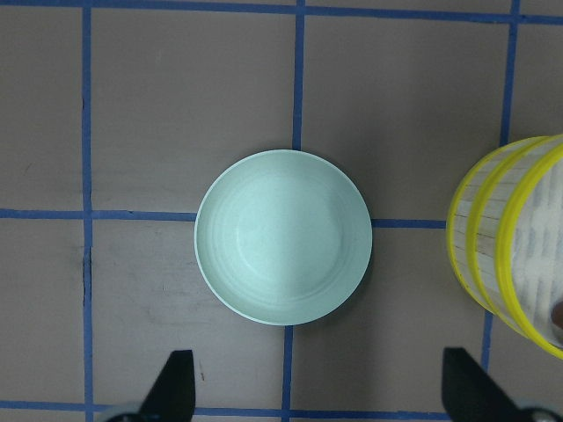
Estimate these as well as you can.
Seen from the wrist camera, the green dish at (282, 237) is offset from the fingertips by 14 mm left.
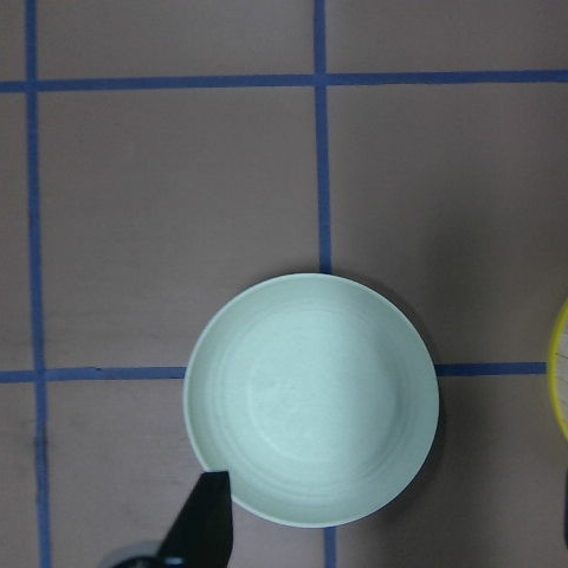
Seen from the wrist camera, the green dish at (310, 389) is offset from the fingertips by 47 mm left.
